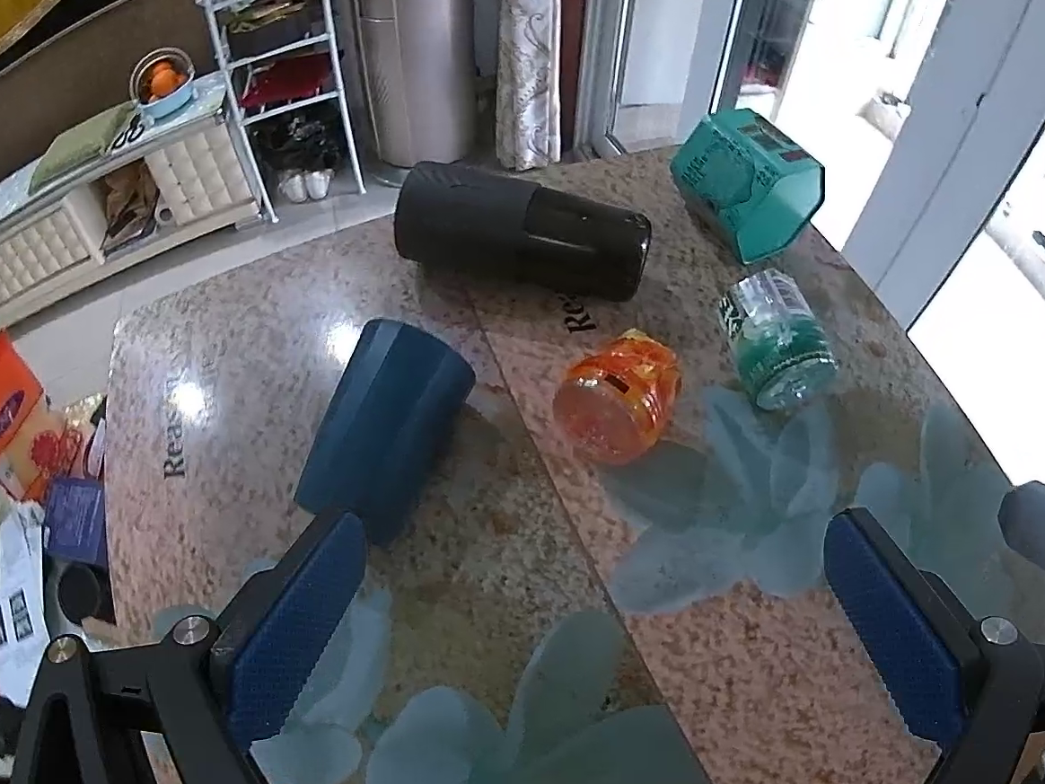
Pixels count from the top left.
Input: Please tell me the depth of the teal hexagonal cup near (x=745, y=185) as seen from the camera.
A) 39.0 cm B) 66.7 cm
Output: A)
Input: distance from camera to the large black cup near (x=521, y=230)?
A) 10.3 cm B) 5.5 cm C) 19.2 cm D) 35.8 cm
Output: D)
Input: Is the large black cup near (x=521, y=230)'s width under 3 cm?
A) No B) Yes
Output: A)
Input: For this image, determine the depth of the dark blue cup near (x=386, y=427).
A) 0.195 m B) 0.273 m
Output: B)
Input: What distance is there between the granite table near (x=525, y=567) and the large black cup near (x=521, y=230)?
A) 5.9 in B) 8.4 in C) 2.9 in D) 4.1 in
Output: B)
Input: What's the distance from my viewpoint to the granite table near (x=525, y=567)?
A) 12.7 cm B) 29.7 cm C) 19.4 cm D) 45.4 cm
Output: B)
